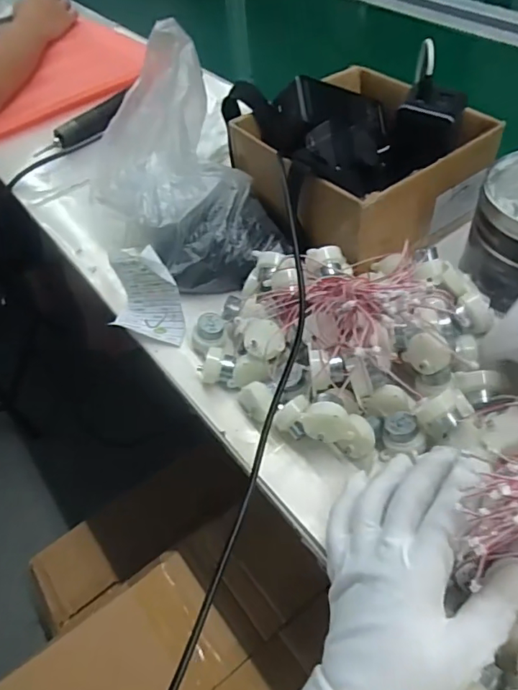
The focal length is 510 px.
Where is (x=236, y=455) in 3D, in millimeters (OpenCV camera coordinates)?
(-18, 89, 415)

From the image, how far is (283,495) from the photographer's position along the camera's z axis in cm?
38.8

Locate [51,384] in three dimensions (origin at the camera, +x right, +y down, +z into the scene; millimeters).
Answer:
(-512, 99, 1266)

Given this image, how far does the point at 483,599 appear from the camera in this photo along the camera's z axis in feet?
0.908

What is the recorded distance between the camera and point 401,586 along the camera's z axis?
280 mm

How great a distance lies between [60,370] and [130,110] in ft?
2.849

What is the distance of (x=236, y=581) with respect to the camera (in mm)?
557

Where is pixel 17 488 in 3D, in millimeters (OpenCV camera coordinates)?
(-553, 329, 1174)

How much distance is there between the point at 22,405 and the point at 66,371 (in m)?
0.131

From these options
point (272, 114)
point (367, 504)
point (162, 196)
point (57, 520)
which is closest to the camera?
point (367, 504)

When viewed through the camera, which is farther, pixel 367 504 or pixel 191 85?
pixel 191 85

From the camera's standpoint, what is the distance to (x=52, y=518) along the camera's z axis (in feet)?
3.874

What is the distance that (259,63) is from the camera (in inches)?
57.96

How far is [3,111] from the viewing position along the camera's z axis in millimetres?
808

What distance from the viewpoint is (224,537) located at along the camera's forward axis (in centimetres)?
58.5

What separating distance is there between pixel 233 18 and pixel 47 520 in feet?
4.515

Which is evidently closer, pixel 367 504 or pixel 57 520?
pixel 367 504

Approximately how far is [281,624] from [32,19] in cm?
101.9

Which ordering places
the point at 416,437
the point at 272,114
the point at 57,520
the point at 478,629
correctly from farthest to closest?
the point at 57,520
the point at 272,114
the point at 416,437
the point at 478,629

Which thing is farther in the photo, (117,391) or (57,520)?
(57,520)

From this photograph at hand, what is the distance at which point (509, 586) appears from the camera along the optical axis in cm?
27.7

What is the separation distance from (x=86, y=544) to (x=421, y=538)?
0.821 m

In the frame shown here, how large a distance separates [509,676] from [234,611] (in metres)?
0.314
